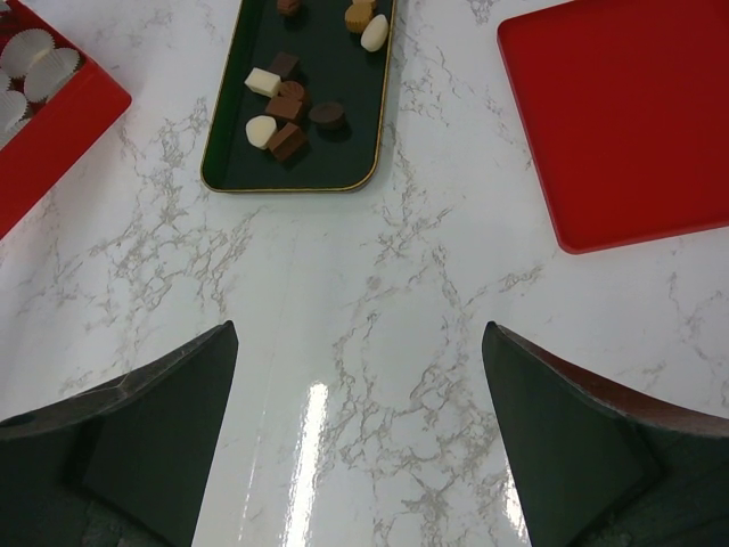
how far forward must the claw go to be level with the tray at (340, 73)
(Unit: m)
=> The forward offset of the tray at (340, 73) from the gripper's fingertips along the approach axis is 0.38 m.
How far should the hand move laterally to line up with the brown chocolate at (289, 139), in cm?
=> Centering the tool tip on the brown chocolate at (289, 139) calls for a sideways translation of 7 cm left.
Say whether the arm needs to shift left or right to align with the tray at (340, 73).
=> To grasp the tray at (340, 73), the jaws have to slide left.
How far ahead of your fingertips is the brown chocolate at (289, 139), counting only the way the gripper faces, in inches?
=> Ignoring sideways offset, the brown chocolate at (289, 139) is ahead of the fingertips along the approach axis by 12 in.
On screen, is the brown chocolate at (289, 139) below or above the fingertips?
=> The brown chocolate at (289, 139) appears above the fingertips in the photo.
